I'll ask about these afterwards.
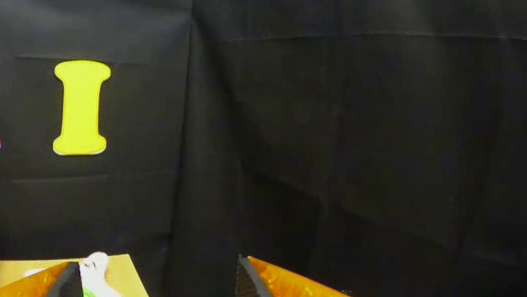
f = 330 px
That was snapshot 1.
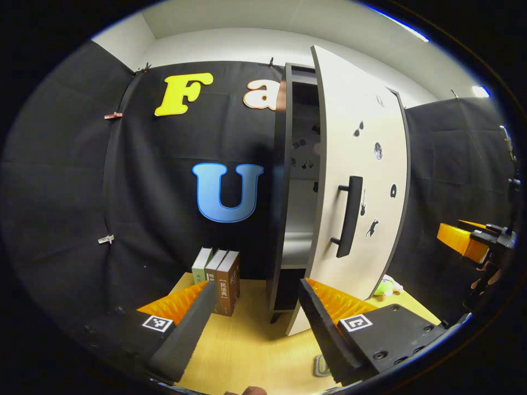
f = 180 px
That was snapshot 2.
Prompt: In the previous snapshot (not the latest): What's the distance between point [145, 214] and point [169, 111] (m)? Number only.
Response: 0.439

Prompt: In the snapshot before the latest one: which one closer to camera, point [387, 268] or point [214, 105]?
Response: point [387, 268]

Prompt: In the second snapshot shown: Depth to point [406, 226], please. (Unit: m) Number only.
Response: 0.955

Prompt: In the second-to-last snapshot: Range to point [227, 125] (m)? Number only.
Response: 0.986

